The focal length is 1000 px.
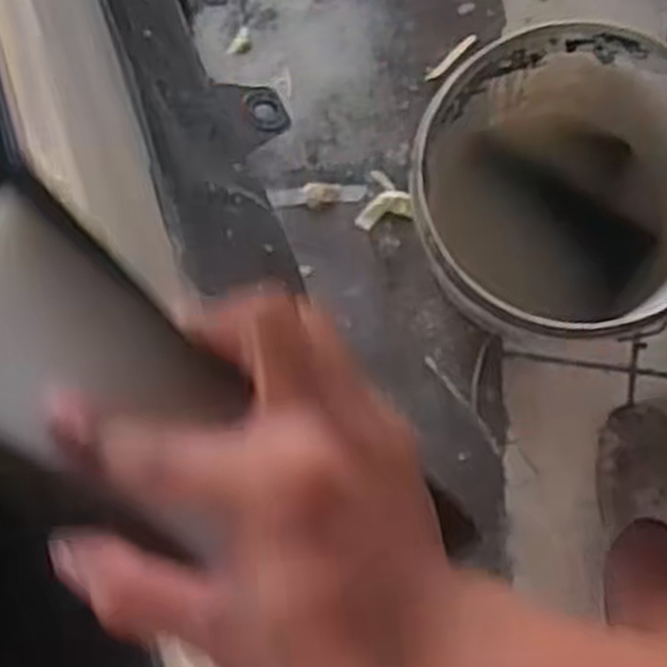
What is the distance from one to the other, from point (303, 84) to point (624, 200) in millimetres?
445

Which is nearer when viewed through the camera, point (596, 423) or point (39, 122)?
point (39, 122)

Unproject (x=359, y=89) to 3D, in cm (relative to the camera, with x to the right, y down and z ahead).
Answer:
(3.5, -32.5, 131.6)

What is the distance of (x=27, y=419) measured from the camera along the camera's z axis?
32.4cm

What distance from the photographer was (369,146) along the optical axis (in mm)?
1307

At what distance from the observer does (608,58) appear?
100.8cm

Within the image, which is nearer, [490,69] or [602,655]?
[602,655]

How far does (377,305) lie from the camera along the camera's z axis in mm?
1276

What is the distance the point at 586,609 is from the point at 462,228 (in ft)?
1.60

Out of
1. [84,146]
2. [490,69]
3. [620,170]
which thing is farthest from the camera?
[620,170]

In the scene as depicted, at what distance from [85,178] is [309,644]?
7.29 inches

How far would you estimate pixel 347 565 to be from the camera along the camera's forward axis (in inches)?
12.15

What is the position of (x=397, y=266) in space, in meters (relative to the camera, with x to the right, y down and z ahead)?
(0.083, -0.087, 1.288)

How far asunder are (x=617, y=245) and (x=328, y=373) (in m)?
1.05

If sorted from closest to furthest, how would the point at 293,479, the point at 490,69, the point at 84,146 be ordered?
the point at 293,479, the point at 84,146, the point at 490,69

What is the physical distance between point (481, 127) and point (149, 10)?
774 mm

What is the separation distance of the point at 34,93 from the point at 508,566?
996mm

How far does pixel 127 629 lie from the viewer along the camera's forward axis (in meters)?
0.32

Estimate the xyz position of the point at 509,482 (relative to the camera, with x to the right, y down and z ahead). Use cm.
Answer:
(21.8, 18.4, 124.4)

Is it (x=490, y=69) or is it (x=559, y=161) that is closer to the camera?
(x=490, y=69)

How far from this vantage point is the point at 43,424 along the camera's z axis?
326 mm

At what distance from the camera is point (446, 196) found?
3.751 ft

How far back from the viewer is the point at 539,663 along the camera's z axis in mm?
318
